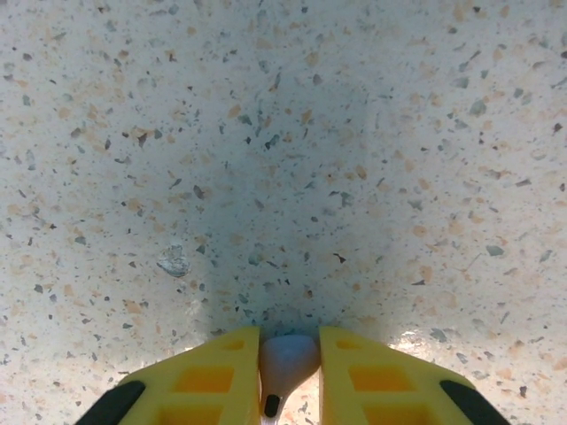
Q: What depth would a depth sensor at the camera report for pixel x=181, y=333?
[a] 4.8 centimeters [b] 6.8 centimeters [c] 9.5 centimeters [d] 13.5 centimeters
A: [c] 9.5 centimeters
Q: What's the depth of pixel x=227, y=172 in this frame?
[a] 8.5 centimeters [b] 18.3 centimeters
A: [a] 8.5 centimeters
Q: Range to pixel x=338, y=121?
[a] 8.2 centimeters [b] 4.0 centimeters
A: [a] 8.2 centimeters
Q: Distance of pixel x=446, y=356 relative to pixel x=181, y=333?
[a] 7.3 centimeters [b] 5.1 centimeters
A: [a] 7.3 centimeters
